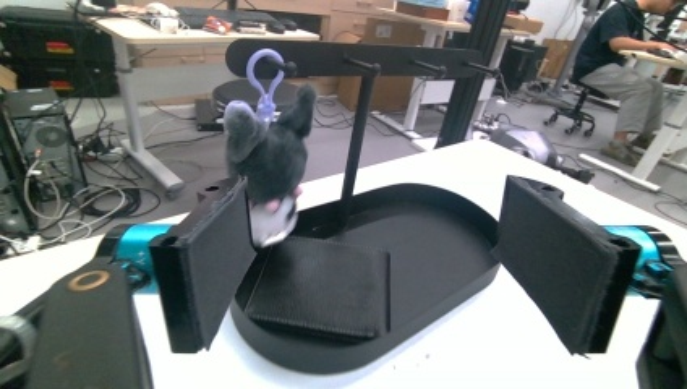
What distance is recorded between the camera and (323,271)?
0.321 metres

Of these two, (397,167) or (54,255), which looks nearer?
(54,255)

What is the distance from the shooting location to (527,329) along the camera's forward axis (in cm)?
30.7

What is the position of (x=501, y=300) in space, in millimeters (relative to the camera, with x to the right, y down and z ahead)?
(150, 101, 332)

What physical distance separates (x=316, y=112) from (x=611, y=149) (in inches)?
87.09

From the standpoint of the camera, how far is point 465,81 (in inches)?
52.01

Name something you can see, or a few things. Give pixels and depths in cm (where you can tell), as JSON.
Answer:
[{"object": "black wallet", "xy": [320, 287], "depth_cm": 30.4}, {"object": "oval black tray", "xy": [454, 268], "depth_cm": 36.2}, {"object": "grey plush keychain", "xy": [268, 162]}, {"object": "seated person", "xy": [624, 72], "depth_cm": 258.6}]

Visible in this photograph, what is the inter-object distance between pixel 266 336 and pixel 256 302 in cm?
4.5

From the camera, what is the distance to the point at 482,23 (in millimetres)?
1223

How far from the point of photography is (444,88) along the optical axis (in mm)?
2313

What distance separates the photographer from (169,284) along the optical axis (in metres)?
0.069

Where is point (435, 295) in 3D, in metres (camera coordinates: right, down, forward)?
(0.084, 0.093, 0.324)

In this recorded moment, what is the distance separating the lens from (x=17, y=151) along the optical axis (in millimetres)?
1143

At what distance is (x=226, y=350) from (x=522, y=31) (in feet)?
9.034

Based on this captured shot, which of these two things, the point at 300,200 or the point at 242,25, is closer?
the point at 300,200

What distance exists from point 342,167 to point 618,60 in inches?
92.75

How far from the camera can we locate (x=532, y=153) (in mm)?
1863

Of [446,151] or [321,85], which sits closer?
[446,151]
